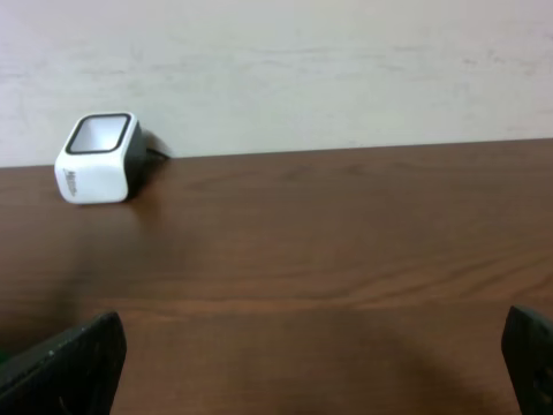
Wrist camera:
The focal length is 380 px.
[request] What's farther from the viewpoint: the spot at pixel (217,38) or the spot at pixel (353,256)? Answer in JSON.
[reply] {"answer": "spot at pixel (217,38)"}
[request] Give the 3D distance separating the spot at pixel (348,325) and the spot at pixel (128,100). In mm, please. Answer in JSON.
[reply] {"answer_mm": 455}
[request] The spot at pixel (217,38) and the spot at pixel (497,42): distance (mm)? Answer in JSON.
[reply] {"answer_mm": 393}
